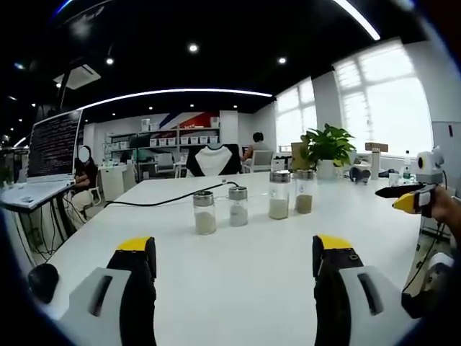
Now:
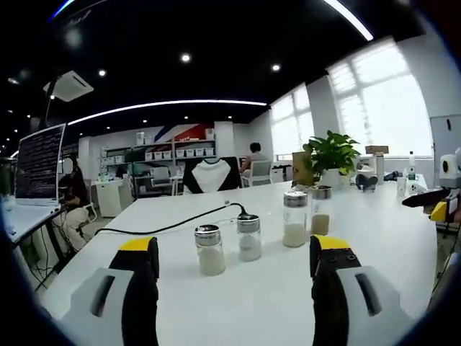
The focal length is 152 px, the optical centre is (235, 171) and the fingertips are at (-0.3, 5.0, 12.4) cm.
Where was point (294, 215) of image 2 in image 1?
[280, 192]
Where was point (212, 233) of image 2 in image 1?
[207, 196]
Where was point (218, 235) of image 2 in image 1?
[211, 198]
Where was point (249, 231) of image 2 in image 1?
[238, 198]
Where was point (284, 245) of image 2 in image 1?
[269, 217]
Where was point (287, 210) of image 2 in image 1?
[273, 186]
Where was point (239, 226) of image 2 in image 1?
[230, 194]
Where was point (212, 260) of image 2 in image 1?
[205, 221]
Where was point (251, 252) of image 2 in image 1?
[239, 218]
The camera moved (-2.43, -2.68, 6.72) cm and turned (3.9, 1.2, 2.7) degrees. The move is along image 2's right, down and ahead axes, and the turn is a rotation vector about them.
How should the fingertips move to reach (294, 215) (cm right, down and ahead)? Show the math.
Same point in image 1: (280, 192)
Lens distortion: too large to triangulate
Depth by eye ≈ 29.2 cm
Right of the camera ≈ 12.6 cm
Down from the camera ≈ 9.3 cm
From the fingertips = (right, down, depth) − fingertips = (12.6, 9.3, 29.2) − (-0.3, 5.0, 12.4) = (12.9, 4.3, 16.8) cm
Between the fingers? no
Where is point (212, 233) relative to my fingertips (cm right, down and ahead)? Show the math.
Same point in image 1: (207, 196)
Lens distortion: too large to triangulate
Depth by eye ≈ 22.5 cm
Right of the camera ≈ -3.6 cm
Down from the camera ≈ 9.8 cm
From the fingertips = (right, down, depth) − fingertips = (-3.6, 9.8, 22.5) − (-0.3, 5.0, 12.4) = (-3.3, 4.8, 10.1) cm
Between the fingers? no
